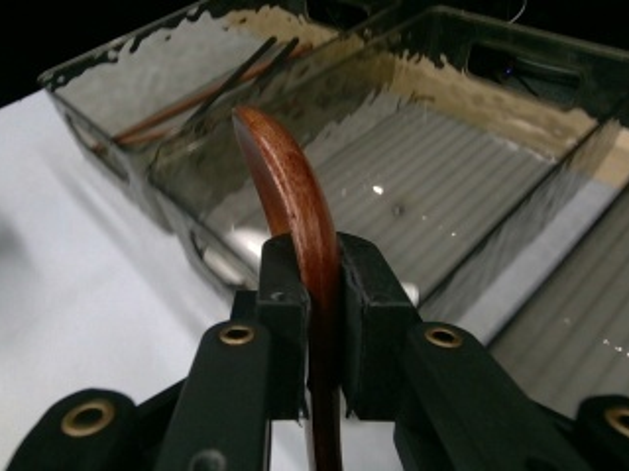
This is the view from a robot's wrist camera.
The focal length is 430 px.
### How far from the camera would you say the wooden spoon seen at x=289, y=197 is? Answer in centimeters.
8.7cm

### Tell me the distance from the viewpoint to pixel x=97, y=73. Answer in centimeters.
34.4cm

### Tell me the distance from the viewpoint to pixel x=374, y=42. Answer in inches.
12.2in

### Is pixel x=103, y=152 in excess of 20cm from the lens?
yes

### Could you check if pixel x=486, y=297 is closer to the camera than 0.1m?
no

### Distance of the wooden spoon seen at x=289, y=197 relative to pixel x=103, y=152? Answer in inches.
11.0in

